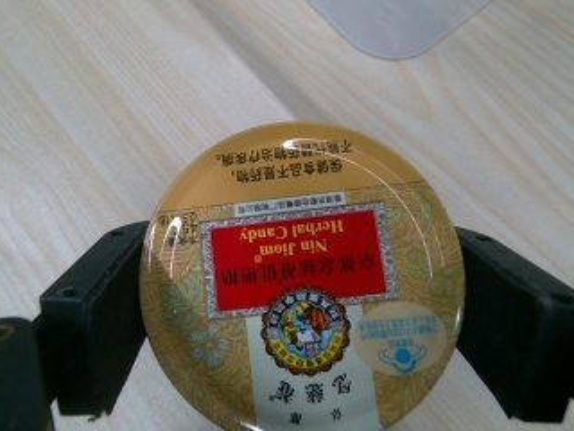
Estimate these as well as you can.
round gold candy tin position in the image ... <304, 277>
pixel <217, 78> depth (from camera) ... 182 mm
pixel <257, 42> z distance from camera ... 188 mm
